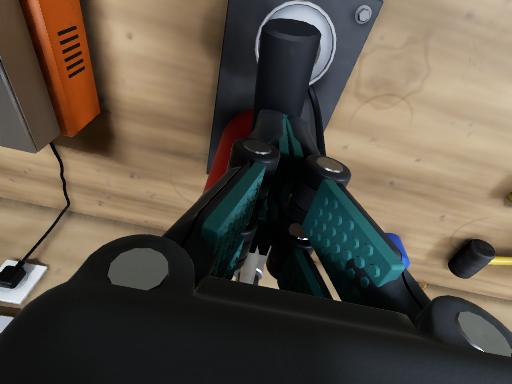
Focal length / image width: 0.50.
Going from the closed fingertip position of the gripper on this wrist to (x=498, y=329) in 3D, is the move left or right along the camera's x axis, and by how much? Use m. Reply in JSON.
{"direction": "right", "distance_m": 0.035}

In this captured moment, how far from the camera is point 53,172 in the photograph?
24.07 inches

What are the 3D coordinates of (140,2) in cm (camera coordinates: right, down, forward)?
(-16.3, -26.7, 37.5)

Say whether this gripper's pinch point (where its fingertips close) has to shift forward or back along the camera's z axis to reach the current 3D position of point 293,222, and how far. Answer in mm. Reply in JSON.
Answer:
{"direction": "back", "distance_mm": 21}

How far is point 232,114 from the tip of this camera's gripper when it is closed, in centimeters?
36.8

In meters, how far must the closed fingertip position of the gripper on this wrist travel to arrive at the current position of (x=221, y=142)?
0.323

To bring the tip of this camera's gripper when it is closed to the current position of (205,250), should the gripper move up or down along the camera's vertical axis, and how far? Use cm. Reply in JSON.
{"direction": "down", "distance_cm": 2.0}

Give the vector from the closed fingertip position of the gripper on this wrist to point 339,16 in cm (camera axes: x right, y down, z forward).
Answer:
(10.6, -22.9, 23.2)

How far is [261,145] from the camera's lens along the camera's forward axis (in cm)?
8.6

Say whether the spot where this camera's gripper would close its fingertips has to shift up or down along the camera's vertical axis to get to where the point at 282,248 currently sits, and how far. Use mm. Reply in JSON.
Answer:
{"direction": "down", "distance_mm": 30}

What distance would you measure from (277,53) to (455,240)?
0.753 m

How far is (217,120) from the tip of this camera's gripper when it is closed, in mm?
379

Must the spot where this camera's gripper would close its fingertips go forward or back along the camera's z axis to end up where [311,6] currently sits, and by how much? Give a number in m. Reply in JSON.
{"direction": "forward", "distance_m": 0.182}

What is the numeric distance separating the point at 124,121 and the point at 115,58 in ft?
0.375

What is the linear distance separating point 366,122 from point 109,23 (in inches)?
17.23

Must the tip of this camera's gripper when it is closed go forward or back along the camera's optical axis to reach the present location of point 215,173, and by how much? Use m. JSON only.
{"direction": "forward", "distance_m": 0.231}

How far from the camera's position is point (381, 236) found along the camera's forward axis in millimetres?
63

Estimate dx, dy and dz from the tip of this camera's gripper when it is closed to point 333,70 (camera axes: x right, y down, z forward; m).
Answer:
(0.111, -0.177, 0.279)

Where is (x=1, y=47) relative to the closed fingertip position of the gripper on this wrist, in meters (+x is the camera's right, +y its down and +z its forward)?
(-0.282, -0.147, 0.159)

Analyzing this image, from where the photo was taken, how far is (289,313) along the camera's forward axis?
1.57 inches
